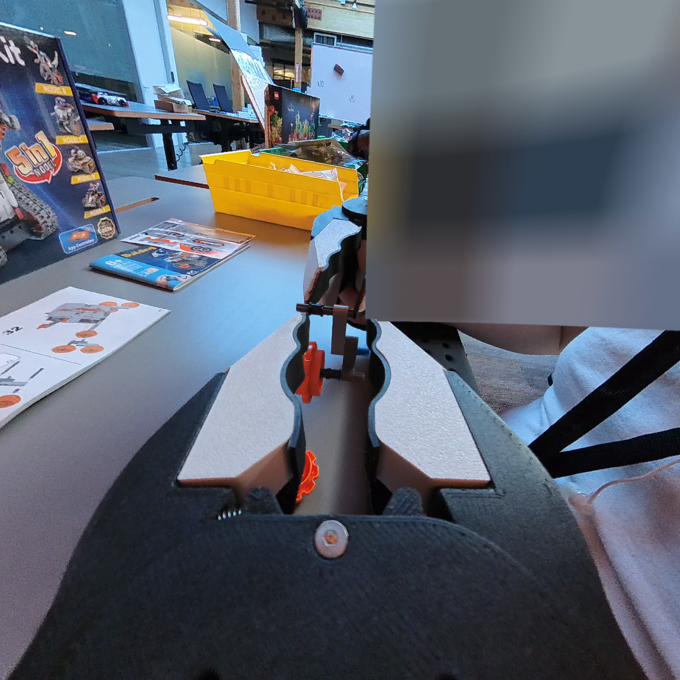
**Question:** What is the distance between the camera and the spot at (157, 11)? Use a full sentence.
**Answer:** The image puts the spot at (157, 11) at a depth of 4785 millimeters.

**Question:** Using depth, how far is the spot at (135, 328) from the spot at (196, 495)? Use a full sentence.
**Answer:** The segment joining the spot at (135, 328) and the spot at (196, 495) has a length of 291 millimeters.

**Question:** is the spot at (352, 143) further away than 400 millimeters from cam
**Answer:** yes

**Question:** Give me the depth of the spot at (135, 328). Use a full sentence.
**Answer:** Along the camera's viewing axis, the spot at (135, 328) is 288 millimeters out.

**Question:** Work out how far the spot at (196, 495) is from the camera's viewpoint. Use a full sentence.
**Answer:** The camera is separated from the spot at (196, 495) by 61 millimeters.

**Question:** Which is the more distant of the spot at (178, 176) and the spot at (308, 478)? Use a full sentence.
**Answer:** From the camera's viewpoint, the farther of the spot at (178, 176) and the spot at (308, 478) is the spot at (178, 176).

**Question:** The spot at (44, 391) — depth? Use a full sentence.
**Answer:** The estimated depth of the spot at (44, 391) from the camera is 211 millimeters.

